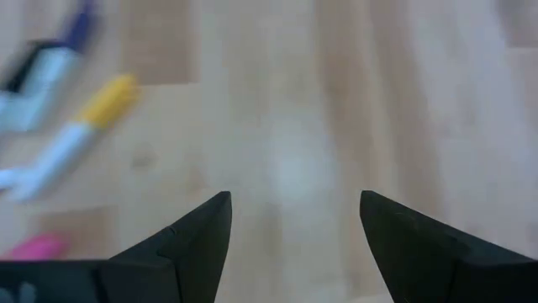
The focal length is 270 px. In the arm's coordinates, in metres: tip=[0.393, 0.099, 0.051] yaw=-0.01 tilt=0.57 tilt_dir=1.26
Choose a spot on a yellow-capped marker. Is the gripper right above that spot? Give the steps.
Yellow-capped marker: at (102, 104)
Going straight down, the gripper lands at: (267, 201)
Gap right in the image: about -0.098 m
Gap up in the image: about 0.052 m
Image right, in the arm's axes = (cos(yaw), sin(yaw)) = (cos(-0.01), sin(-0.01)) = (1.000, -0.010)
Image up, in the arm's axes = (-sin(yaw), cos(yaw)) = (0.010, 1.000)
Move = gap right * image right + gap up * image up = -0.098 * (1.000, -0.010) + 0.052 * (0.010, 1.000) = (-0.097, 0.053) m
New position = tip + move = (0.393, 0.099) + (-0.097, 0.053) = (0.296, 0.152) m
Distance to move = sqrt((-0.097)^2 + 0.053^2) = 0.111 m
Lined up (within 0.02 m)? 0.111 >= 0.02, so no
